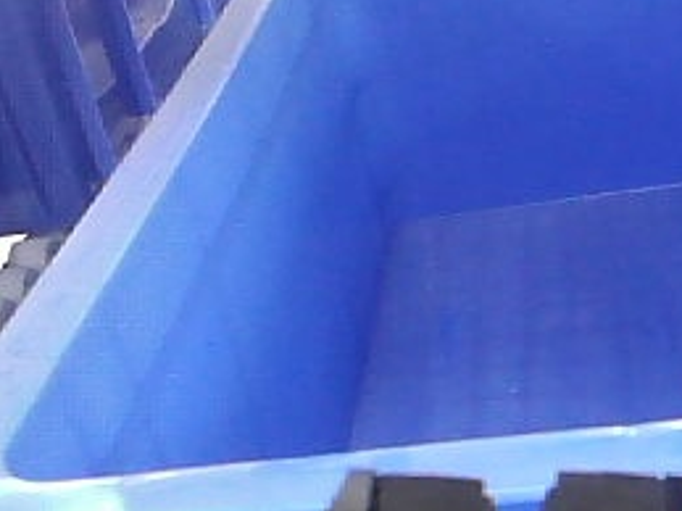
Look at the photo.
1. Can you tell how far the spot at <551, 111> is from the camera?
about 60.3 centimeters
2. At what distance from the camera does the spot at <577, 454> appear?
about 19.2 centimeters
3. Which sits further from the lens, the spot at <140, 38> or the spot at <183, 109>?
the spot at <140, 38>
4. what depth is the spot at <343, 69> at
about 56.3 centimeters
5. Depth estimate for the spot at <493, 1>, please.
about 58.2 centimeters
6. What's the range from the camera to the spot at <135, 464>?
about 28.4 centimeters
